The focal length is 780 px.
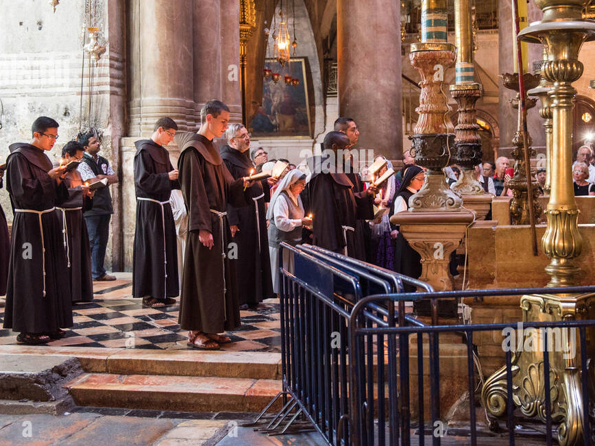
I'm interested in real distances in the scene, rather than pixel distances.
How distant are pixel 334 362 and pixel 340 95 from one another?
35.5ft

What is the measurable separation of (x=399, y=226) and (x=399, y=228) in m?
0.02

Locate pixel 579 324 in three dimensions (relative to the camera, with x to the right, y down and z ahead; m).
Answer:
(1.13, 0.41, 3.10)

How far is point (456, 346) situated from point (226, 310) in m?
2.28

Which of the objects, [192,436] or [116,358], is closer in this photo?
[192,436]

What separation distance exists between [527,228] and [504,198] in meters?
3.49

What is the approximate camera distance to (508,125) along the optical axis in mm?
17093

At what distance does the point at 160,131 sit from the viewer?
8.48 m

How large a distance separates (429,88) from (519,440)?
258 centimetres

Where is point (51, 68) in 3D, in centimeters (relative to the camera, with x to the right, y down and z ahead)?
(-349, -219, 1121)

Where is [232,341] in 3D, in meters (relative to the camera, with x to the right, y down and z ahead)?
(-0.55, 1.00, 6.71)

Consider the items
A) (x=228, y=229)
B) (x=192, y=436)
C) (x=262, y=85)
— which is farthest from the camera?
(x=262, y=85)

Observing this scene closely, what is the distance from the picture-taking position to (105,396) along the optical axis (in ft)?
18.9

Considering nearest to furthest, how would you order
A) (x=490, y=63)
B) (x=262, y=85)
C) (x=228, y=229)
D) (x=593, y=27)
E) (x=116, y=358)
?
1. (x=593, y=27)
2. (x=116, y=358)
3. (x=228, y=229)
4. (x=262, y=85)
5. (x=490, y=63)

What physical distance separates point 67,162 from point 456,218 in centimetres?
400

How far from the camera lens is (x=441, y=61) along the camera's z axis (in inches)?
223

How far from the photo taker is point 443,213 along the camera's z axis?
17.2ft

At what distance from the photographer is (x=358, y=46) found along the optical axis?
45.5 feet

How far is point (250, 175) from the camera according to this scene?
24.9ft

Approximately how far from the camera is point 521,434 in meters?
4.48

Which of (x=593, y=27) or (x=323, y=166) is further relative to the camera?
(x=323, y=166)

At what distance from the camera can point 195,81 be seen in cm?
1224

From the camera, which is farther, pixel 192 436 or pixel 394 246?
pixel 394 246
